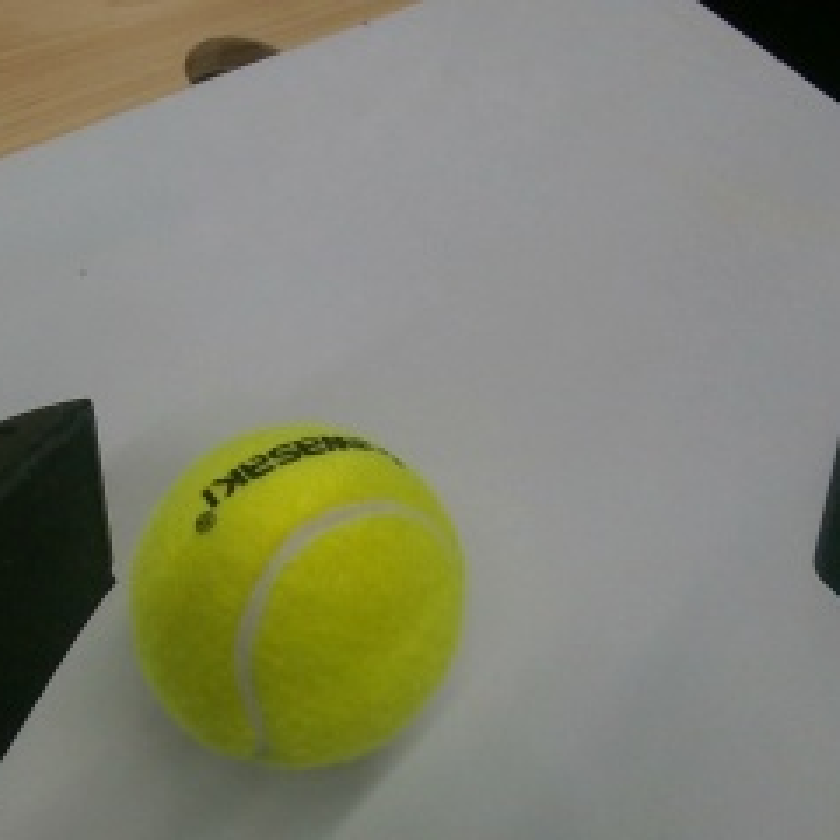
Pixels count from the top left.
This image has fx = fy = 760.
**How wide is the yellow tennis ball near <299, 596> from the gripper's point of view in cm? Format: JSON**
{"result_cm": 6}

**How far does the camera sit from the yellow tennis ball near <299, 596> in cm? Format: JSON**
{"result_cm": 13}

